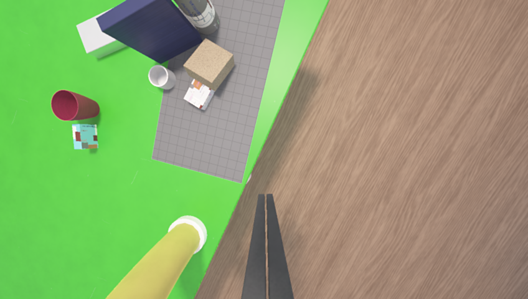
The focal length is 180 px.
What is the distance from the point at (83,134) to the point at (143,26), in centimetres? Roughly 29.7 cm.
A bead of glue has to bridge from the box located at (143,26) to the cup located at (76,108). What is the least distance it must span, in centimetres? Roughly 17.6 cm.
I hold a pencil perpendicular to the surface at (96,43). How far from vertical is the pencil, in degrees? Roughly 0°.
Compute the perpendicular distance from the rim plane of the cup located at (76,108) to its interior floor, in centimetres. Roughly 5.3 cm.
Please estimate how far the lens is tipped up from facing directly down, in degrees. Roughly 8°.
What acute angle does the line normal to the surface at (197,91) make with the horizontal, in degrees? Roughly 90°.
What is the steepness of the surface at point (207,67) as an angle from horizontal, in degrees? Roughly 19°.
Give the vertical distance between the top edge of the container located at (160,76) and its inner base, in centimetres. Roughly 2.6 cm.
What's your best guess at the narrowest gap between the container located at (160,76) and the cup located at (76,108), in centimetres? Roughly 15.4 cm.
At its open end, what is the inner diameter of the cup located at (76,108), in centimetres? Roughly 6.3 cm.
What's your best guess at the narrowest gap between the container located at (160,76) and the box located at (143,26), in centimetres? Roughly 1.4 cm.
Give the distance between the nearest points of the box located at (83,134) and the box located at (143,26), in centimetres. Roughly 22.2 cm.
